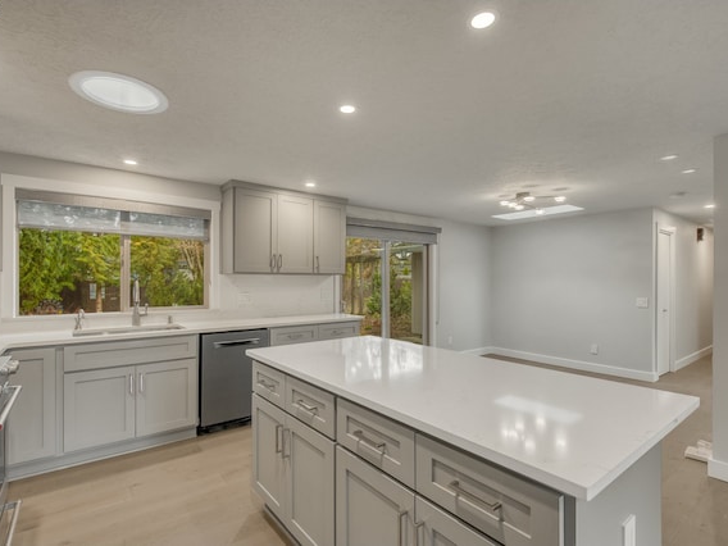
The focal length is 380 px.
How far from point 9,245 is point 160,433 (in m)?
1.87

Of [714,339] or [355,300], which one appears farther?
[355,300]

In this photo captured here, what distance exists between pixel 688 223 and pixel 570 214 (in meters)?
2.28

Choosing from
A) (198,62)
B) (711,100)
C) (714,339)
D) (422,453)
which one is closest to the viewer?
(422,453)

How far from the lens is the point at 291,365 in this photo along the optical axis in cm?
181

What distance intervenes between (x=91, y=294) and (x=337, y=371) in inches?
109

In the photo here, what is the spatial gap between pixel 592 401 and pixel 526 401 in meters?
0.23

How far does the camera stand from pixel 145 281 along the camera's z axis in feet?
11.6

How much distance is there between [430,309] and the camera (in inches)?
231

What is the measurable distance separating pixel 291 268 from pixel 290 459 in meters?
2.49

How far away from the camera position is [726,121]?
2.39m

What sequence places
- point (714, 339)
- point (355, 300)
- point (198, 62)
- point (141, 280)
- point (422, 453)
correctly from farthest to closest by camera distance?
point (355, 300) > point (141, 280) > point (714, 339) > point (198, 62) > point (422, 453)

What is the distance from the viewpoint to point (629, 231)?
5237 millimetres

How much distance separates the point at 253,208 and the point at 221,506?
2.59 meters

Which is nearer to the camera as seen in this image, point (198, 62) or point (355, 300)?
point (198, 62)

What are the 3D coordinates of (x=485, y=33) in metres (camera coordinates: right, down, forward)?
(0.48, -0.95, 1.51)

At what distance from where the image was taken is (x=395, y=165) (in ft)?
10.8

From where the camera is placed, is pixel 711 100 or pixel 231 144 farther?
pixel 231 144

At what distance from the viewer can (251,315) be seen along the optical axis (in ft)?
13.3

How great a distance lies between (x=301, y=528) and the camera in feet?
5.57

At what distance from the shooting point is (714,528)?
2120mm

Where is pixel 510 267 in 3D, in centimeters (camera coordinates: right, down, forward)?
(252, -10, 658)

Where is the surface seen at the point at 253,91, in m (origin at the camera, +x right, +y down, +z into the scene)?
(-0.58, -0.95, 1.95)
